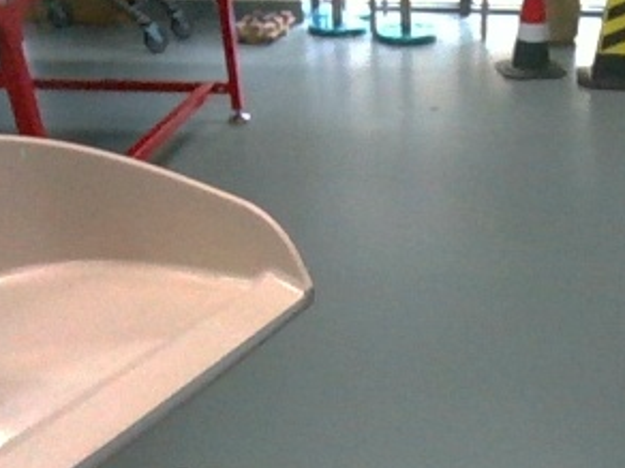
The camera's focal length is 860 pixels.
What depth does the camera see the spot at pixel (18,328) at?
About 12.7 inches.
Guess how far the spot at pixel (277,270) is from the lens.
About 12.8 inches.
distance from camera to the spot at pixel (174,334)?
About 12.1 inches.
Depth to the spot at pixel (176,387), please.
About 10.9 inches.
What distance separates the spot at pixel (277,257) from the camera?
About 12.9 inches.
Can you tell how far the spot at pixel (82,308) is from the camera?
About 12.9 inches.
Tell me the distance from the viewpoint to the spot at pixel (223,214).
About 13.2 inches.
